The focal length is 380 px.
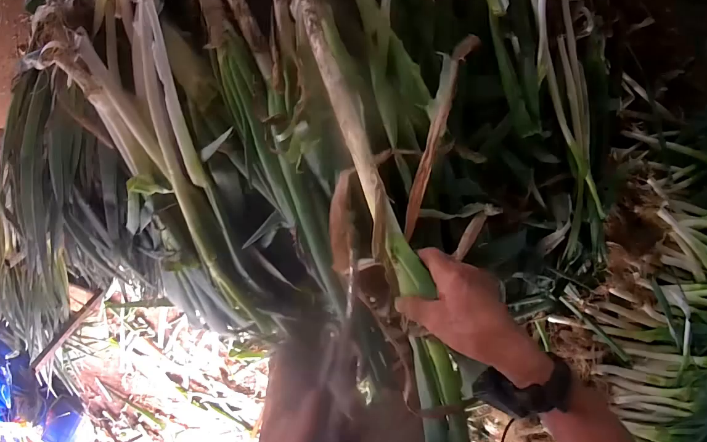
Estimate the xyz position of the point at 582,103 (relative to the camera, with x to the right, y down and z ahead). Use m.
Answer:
(0.459, -0.236, 0.630)

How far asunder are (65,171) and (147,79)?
25.4cm

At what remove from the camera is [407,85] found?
0.499 m

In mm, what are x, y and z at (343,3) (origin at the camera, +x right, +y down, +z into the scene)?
(-10, -318, 489)

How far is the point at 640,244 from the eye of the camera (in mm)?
889

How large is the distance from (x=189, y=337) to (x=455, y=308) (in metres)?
1.248

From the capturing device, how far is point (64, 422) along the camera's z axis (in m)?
1.327

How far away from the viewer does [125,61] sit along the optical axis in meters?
0.465

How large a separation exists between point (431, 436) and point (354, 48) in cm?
52.7

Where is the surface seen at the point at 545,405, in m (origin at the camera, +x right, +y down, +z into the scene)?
(0.178, 0.165, 0.283)

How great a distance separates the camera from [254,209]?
63.2 centimetres

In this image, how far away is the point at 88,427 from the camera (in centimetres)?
142.8

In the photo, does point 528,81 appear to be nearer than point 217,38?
No

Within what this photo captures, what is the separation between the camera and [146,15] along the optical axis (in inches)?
16.56

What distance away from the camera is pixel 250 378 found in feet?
4.366

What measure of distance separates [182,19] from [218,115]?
18.1 centimetres

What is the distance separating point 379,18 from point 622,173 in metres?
0.880

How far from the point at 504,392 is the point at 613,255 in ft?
2.852

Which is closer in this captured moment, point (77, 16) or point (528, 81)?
point (77, 16)

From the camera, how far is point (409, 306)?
14.64 inches
